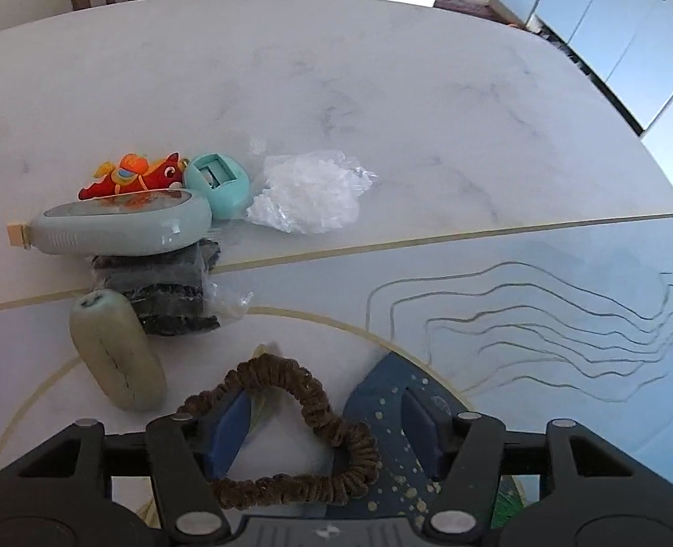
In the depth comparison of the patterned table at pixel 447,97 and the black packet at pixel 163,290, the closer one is the black packet.
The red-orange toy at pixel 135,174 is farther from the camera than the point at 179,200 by 27 mm.
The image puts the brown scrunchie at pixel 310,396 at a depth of 161 mm.
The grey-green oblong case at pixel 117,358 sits 134 mm from the camera.
